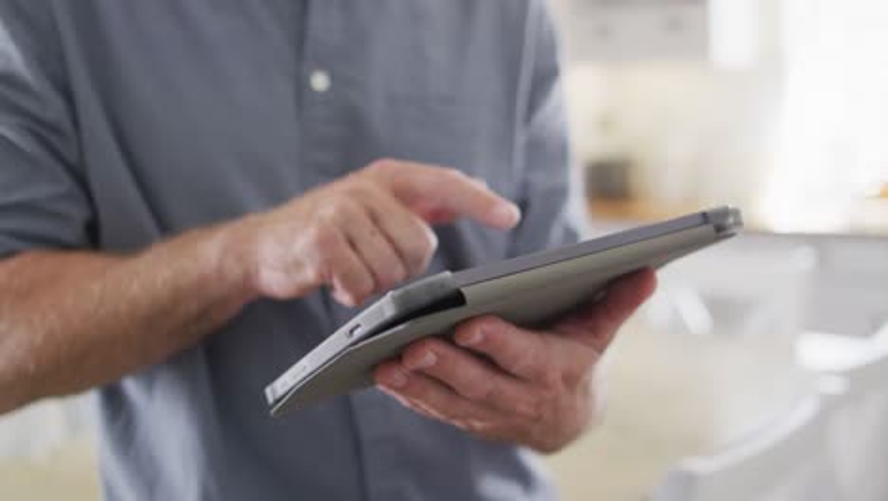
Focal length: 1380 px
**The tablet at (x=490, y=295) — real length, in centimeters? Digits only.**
24.0

